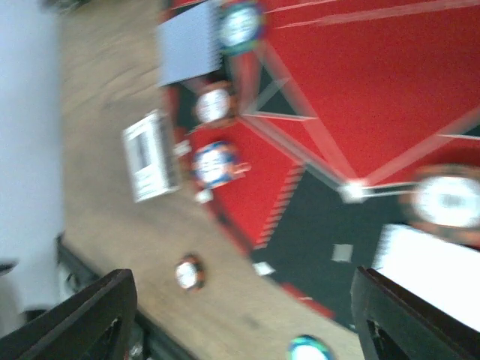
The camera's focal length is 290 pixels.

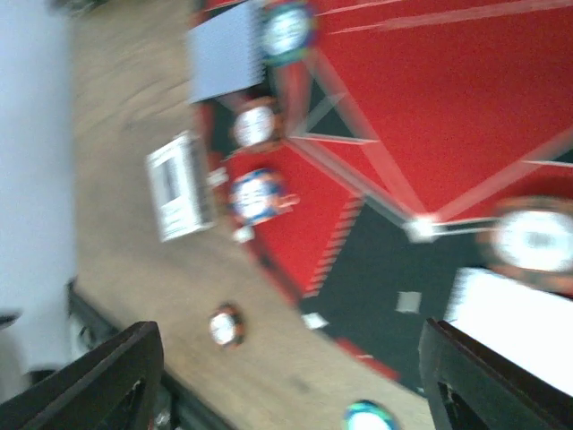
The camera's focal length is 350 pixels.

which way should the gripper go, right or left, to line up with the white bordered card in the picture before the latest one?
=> Left
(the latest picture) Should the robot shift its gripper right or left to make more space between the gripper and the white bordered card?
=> Right
